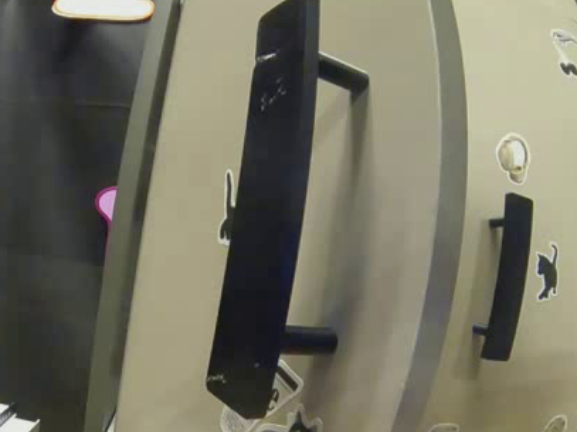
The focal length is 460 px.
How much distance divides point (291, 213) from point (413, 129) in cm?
4.6

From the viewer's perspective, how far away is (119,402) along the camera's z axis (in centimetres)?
29.0

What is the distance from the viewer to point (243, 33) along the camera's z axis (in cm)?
23.8

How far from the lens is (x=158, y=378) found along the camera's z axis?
0.792ft

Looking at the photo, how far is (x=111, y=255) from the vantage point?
308 millimetres

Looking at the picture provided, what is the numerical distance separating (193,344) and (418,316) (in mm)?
139

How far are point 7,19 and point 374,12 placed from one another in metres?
0.762

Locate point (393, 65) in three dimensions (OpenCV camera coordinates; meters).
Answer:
(0.036, -0.054, 0.136)

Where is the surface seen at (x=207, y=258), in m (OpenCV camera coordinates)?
(-0.040, 0.024, 0.221)

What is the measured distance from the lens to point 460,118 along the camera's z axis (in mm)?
120

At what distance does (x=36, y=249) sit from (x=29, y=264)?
1.09 inches

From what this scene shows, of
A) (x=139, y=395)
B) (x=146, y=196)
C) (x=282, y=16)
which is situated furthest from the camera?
(x=146, y=196)

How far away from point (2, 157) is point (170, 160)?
0.473 meters

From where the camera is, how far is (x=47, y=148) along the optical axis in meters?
0.622

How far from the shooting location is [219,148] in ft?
0.768

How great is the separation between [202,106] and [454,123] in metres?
0.182

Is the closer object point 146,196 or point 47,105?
point 146,196

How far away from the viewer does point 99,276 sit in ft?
2.050

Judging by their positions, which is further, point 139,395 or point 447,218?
point 139,395

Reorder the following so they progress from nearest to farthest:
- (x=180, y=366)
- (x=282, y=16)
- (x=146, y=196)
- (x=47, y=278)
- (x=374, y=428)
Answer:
1. (x=374, y=428)
2. (x=282, y=16)
3. (x=180, y=366)
4. (x=146, y=196)
5. (x=47, y=278)

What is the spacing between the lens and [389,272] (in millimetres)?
123

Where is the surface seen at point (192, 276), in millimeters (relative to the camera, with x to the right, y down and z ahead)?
(-50, 36, 232)

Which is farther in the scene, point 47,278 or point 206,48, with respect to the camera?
point 47,278
